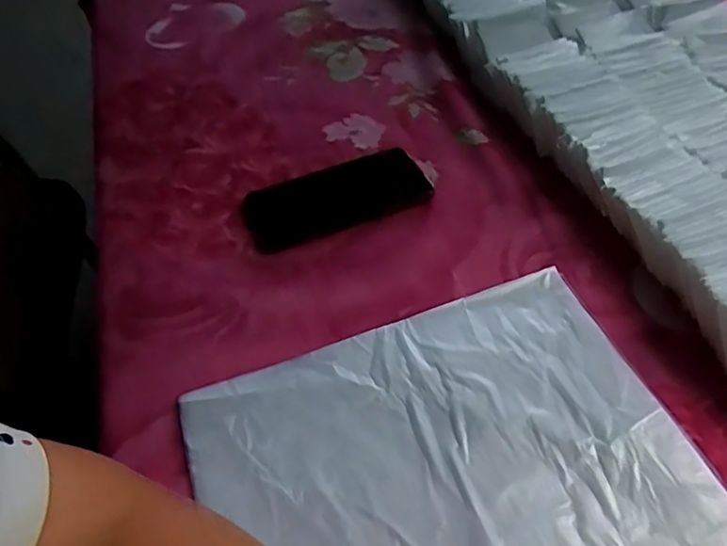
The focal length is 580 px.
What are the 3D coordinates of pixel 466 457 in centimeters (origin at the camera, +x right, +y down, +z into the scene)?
(6.7, 12.1, 37.9)

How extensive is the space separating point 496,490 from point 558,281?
0.572 ft

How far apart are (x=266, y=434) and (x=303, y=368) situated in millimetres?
56

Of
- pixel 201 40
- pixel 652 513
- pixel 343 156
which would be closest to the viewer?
pixel 652 513

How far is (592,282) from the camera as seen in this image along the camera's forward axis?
471 millimetres

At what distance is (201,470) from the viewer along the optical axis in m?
0.381

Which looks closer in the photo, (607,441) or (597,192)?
(607,441)

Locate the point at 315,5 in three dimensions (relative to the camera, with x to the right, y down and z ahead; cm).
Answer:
(-5.4, -30.6, 66.5)

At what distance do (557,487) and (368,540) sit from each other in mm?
123

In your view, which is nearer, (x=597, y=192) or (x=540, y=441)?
(x=540, y=441)

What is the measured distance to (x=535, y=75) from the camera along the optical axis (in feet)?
1.839

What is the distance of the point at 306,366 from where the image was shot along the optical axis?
426 mm

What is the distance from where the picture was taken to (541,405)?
0.394 meters

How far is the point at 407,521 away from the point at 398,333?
0.444 ft

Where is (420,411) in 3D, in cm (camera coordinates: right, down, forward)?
(4.0, 9.7, 40.5)

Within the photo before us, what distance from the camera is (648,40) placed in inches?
23.20

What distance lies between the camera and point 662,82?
55.4cm

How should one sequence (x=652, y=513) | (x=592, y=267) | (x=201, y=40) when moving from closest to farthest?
(x=652, y=513), (x=592, y=267), (x=201, y=40)

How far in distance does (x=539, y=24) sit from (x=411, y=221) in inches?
11.06

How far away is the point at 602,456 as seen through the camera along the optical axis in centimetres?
37.4

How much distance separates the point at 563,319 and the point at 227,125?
375mm

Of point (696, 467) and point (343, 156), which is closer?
point (696, 467)

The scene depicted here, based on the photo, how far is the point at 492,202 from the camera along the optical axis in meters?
0.517
